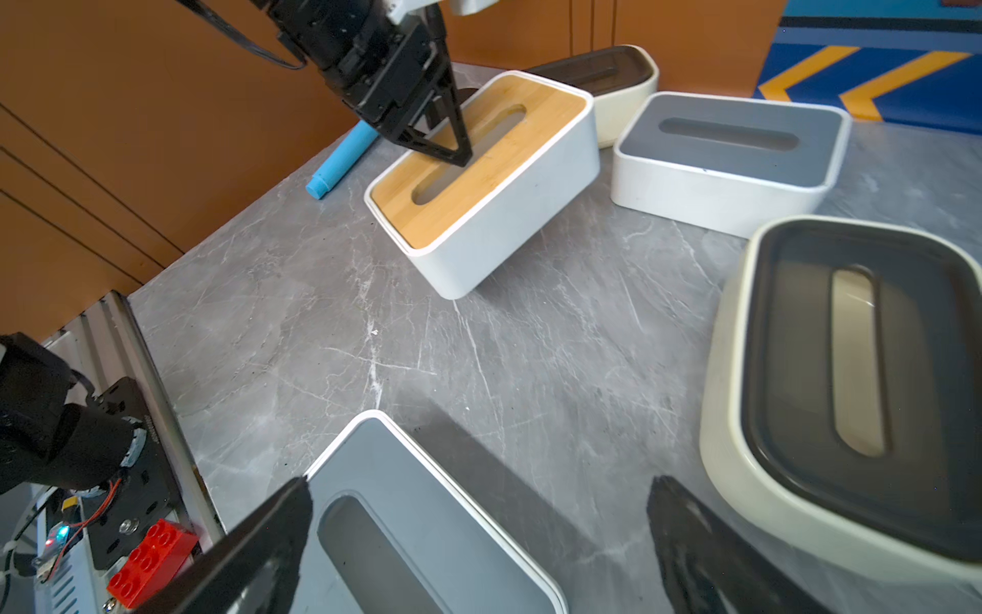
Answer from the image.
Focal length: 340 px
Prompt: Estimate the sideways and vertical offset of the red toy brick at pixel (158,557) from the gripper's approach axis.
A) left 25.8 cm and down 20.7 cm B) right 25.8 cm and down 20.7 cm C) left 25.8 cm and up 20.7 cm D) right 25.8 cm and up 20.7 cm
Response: A)

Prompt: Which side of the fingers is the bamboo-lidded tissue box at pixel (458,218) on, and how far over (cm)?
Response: left 1.8 cm

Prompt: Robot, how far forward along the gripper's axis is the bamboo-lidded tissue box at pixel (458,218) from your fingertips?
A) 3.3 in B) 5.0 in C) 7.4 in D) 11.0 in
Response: C)

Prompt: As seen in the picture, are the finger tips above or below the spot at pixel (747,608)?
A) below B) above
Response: B)

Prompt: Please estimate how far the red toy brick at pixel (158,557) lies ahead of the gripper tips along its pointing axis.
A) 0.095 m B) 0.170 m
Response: A)

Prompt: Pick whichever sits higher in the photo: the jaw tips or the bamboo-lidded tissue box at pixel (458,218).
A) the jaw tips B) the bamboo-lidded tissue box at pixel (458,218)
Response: B)

